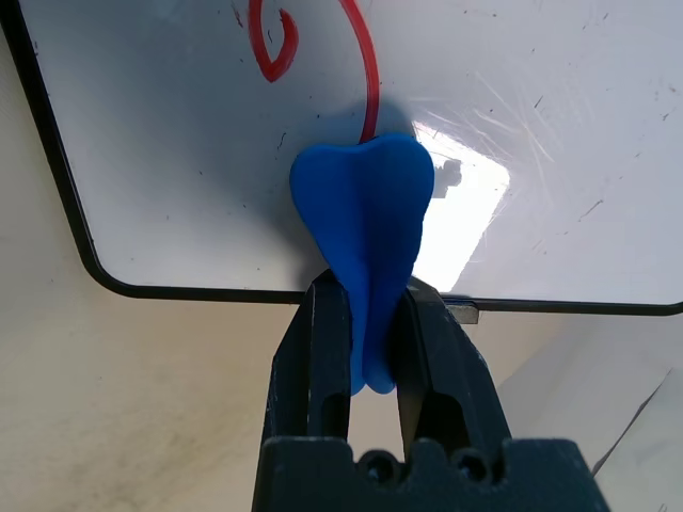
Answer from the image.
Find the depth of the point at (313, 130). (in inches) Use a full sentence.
In this image, the depth of the point at (313, 130) is roughly 4.3 in.
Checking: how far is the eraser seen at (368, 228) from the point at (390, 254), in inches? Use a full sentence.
The actual distance between the eraser seen at (368, 228) and the point at (390, 254) is close to 0.3 in.
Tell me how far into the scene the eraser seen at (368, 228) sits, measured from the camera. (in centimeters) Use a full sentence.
The camera sees the eraser seen at (368, 228) at a depth of 10.4 cm.
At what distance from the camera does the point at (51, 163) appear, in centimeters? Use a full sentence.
The camera sees the point at (51, 163) at a depth of 10.5 cm.
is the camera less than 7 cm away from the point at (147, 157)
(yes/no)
No.
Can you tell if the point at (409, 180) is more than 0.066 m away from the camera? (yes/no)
Yes.
